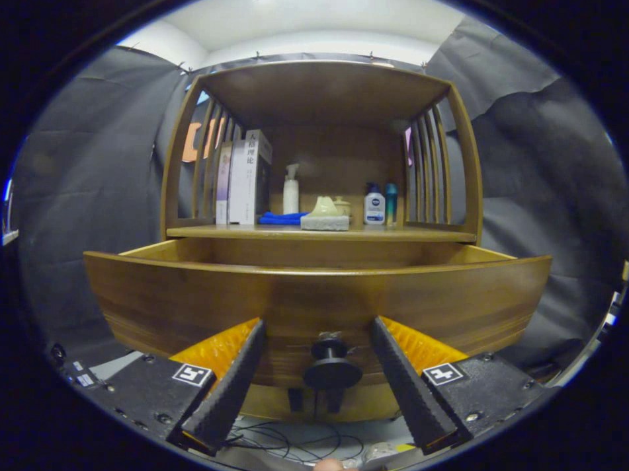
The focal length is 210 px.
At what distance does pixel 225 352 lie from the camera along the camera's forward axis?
0.091 m

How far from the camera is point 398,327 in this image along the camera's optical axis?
0.386 ft

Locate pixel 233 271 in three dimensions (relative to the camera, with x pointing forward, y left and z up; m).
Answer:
(0.135, 0.055, -0.028)

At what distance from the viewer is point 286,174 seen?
0.611m

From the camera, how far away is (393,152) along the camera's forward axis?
23.60 inches

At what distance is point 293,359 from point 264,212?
468mm

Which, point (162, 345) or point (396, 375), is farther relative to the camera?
point (162, 345)

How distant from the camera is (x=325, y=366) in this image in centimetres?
9.8

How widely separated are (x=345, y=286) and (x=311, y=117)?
59.4 centimetres

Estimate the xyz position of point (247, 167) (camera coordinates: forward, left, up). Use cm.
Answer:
(45.8, 15.8, 18.3)

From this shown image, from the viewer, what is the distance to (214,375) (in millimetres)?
65

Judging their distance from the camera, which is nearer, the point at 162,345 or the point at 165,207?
the point at 162,345

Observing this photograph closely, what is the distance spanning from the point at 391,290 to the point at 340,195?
20.47 inches

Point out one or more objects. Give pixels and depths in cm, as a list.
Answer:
- grey block (325, 224): 30.2 cm
- countertop stand books (243, 180): 46.2 cm
- blue cloth (281, 218): 48.9 cm
- white spray bottle (290, 190): 57.2 cm

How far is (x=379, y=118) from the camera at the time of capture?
510 mm

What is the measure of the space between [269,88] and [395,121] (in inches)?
14.69

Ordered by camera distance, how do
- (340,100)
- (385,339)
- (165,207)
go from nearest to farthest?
(385,339) → (165,207) → (340,100)

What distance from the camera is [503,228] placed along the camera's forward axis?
2.043 feet
